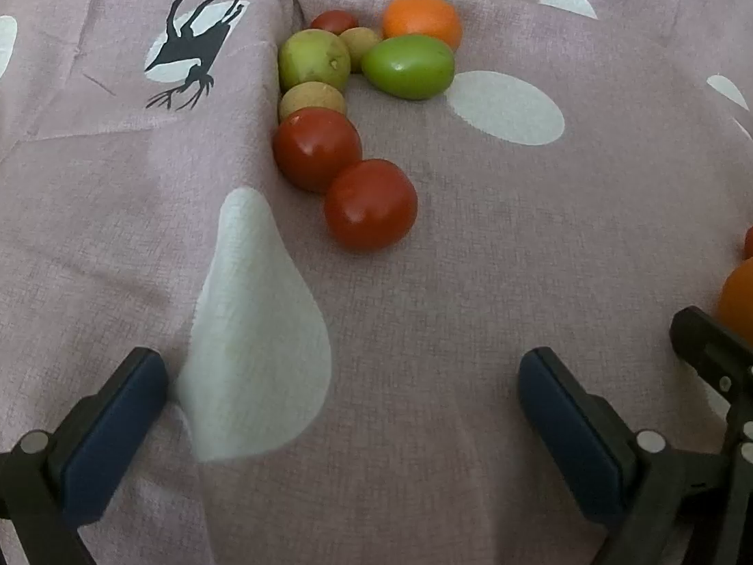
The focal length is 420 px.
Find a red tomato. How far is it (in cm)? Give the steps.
Pixel: (370, 208)
Endpoints: (326, 218), (415, 192)
Apparent size = sqrt((415 - 326)**2 + (218 - 192)**2) = 93 px
True size ~ 2.8 cm
Depth = focal length * true size / apparent size = 420 * 2.8 / 93 = 12.6 cm
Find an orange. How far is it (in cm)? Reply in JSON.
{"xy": [415, 13], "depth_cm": 19.9}
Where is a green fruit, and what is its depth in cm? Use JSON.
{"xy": [415, 66], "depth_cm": 18.1}
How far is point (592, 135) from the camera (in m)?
0.193
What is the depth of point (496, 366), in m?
0.112
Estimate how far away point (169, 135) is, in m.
0.165
